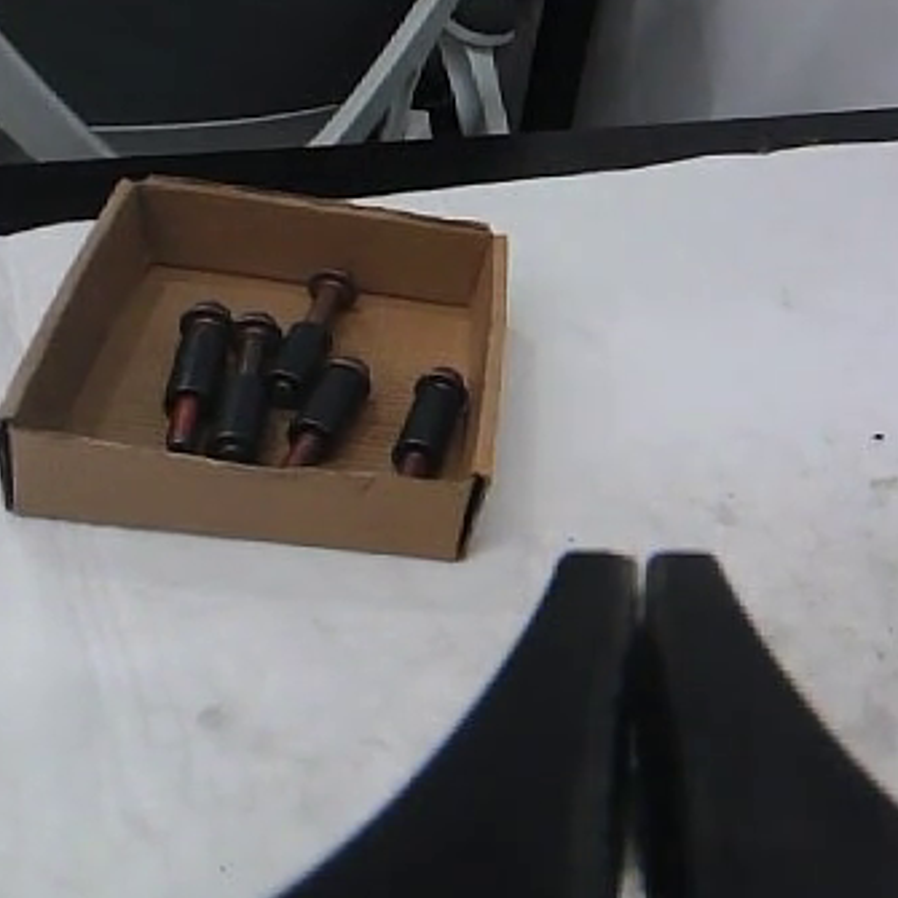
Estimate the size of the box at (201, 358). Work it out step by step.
True size ≈ 15.4 cm
Endpoints: (34, 340), (500, 391)
Size in the image = √((500 - 34)² + (391 - 340)²) = 469 px
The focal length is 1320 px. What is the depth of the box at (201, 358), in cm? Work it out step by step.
Distance from the camera = focal length × true size / size in the image = 1320 × 15.4 / 469 = 43.3 cm
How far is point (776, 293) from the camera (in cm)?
63.0
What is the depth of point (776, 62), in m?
1.259
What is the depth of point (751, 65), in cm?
129.0
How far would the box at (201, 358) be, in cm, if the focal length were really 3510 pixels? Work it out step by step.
Distance from the camera = focal length × true size / size in the image = 3510 × 15.4 / 469 = 115.3 cm
